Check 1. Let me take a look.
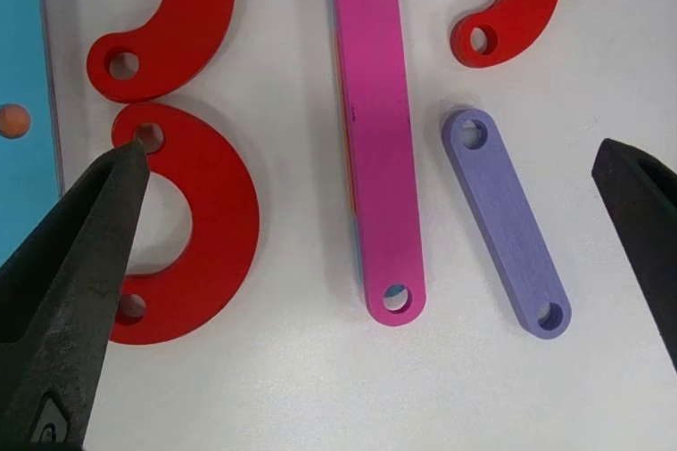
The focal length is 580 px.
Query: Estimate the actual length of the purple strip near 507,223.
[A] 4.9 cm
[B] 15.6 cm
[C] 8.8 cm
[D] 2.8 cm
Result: C
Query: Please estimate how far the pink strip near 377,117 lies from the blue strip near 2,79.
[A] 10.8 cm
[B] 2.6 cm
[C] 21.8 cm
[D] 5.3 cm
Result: A
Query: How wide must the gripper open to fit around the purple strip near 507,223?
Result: 2.0 cm
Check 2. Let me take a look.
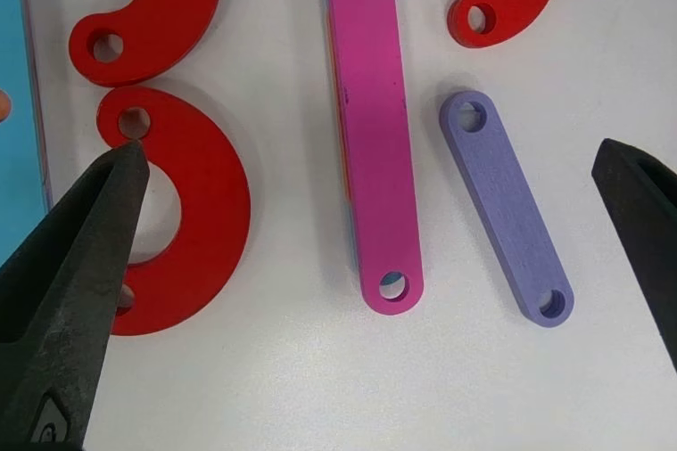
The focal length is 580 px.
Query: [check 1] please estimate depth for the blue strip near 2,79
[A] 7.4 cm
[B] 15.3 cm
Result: B
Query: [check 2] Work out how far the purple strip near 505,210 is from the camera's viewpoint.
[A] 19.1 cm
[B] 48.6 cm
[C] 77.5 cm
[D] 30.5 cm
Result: A
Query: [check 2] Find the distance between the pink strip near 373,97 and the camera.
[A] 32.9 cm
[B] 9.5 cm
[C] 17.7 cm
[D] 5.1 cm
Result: C
